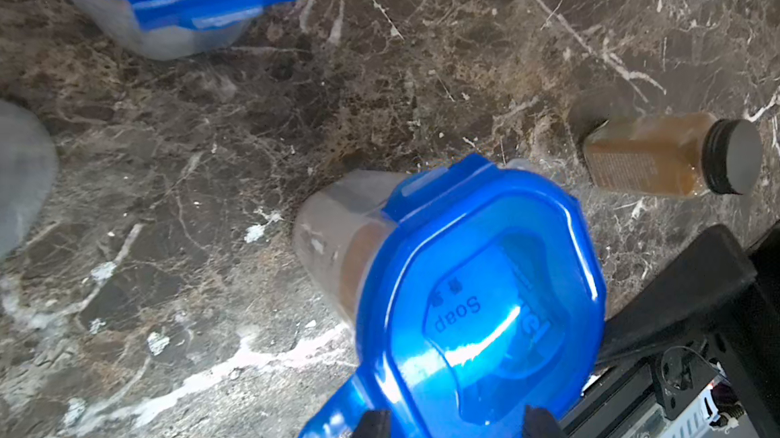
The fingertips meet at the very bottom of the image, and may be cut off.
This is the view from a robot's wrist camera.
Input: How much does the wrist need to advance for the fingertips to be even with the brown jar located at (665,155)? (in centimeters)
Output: Close to 20.0cm.
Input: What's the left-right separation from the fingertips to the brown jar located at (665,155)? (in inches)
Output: 5.3in to the right or so.
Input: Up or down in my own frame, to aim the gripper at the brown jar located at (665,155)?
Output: You'd move down.
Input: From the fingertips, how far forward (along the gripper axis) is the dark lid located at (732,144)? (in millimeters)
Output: That'd be 178mm.
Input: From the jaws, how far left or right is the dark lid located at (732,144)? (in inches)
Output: Roughly 6.3in to the right.
